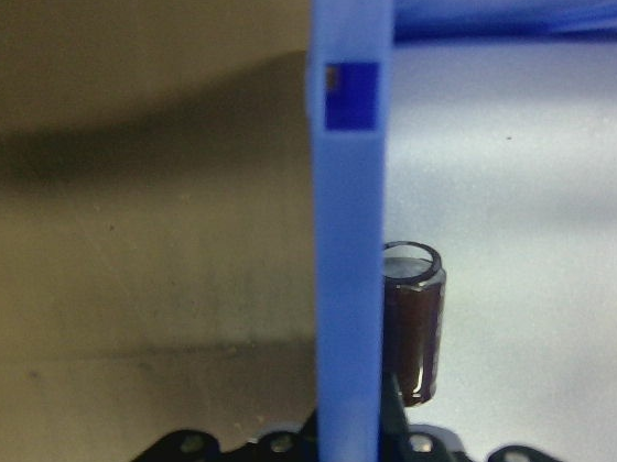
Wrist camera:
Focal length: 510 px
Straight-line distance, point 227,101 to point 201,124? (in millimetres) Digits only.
15

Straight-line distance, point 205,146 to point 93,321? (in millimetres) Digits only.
101

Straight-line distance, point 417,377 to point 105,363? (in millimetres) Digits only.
152

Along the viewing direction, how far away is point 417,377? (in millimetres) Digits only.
195

